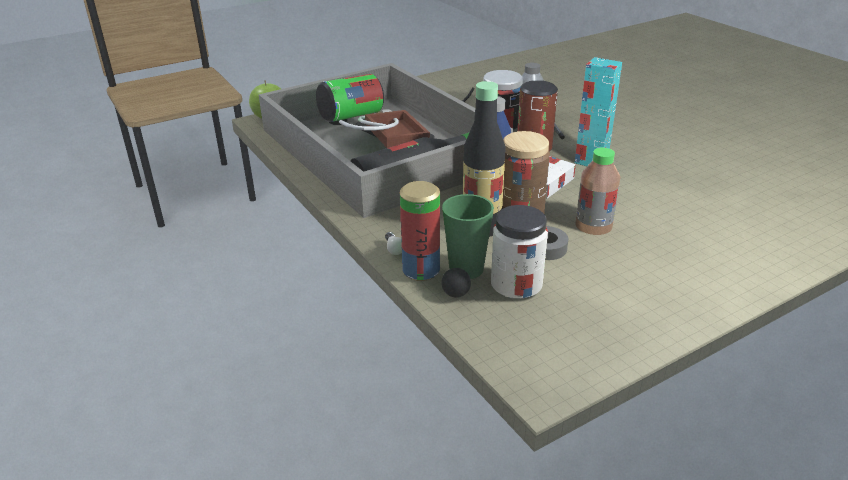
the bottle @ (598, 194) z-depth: 1.05 m
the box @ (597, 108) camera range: 1.21 m
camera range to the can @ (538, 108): 1.25 m
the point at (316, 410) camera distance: 2.02 m
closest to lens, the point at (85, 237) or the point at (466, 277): the point at (466, 277)
